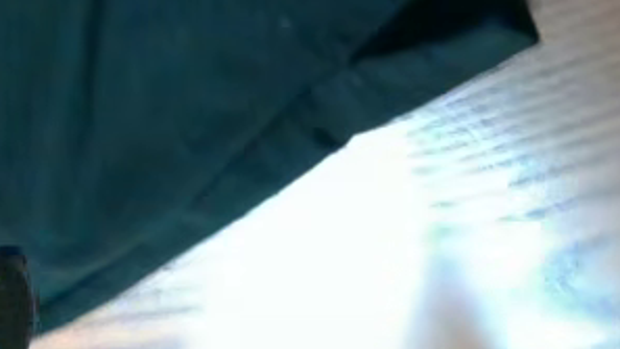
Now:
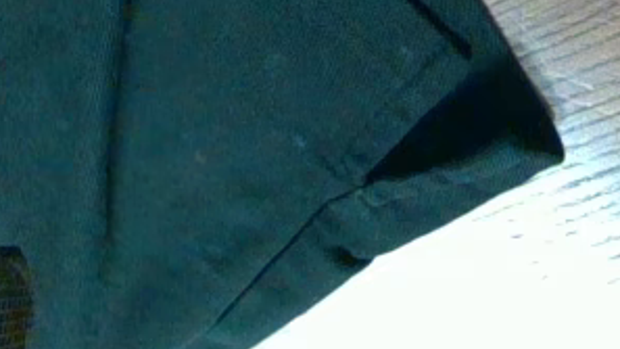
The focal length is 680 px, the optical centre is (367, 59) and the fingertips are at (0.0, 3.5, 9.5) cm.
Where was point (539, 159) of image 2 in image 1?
[517, 40]
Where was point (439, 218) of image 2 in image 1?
[417, 99]
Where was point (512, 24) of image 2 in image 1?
out of view
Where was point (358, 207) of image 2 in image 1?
[340, 89]
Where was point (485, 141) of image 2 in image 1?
[469, 20]
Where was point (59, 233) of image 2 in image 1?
[37, 105]
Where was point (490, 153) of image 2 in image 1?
[475, 30]
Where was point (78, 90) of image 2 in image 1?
out of view
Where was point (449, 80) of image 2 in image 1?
out of view
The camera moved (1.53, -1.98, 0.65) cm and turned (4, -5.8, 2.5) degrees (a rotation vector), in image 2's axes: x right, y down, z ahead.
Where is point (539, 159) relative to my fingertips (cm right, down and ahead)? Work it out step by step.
Match in image 1: (517, 40)
Lens distortion: small
Corrected for the turn = (517, 40) rotated by (-4, 5.8, -2.5) degrees = (591, 79)
Disparity in y = 79 − 159 = -80 px
Pixels from centre = 79 − 59 = 20 px
Depth = (focal length × move down − pixels from centre × move ahead) / disparity = (680 × (-1.98) − 20 × 0.65) / (-80) = (-1346.4 − 13) / (-80) = -1359.4 / (-80) = 17.0 cm
Right of the camera = (x − centre x) × depth / focal length = (539 − 367) × 17.0 / 680 = 4.3 cm
Down from the camera = (y − centre y) × depth / focal length = (159 − 59) × 17.0 / 680 = 2.5 cm
Offset = (right, down, depth) − fingertips = (4.3, 2.5, 17.0) − (0.0, 3.5, 9.5) = (4.3, -1.0, 7.5) cm
Between the fingers? no
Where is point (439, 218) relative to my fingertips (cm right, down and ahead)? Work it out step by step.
Match in image 1: (417, 99)
Lens distortion: small
Corrected for the turn = (417, 99) rotated by (-4, 5.8, -2.5) degrees = (490, 144)
Disparity in y = 144 − 218 = -74 px
Pixels from centre = 144 − 59 = 85 px
Depth = (focal length × move down − pixels from centre × move ahead) / disparity = (680 × (-1.98) − 85 × 0.65) / (-74) = (-1346.4 − 55.25) / (-74) = -1401.65 / (-74) = 18.9 cm
Right of the camera = (x − centre x) × depth / focal length = (439 − 367) × 18.9 / 680 = 2.0 cm
Down from the camera = (y − centre y) × depth / focal length = (218 − 59) × 18.9 / 680 = 4.4 cm
Offset = (right, down, depth) − fingertips = (2.0, 4.4, 18.9) − (0.0, 3.5, 9.5) = (2.0, 0.9, 9.4) cm
Between the fingers? no
